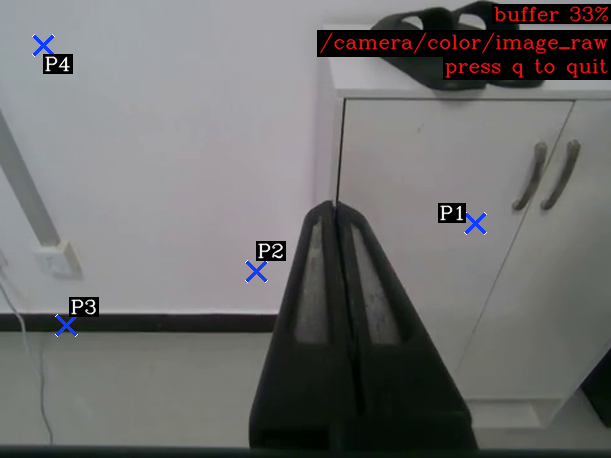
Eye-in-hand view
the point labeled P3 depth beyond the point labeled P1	43 centimetres
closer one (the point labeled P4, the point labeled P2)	The point labeled P4
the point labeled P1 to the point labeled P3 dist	86 centimetres
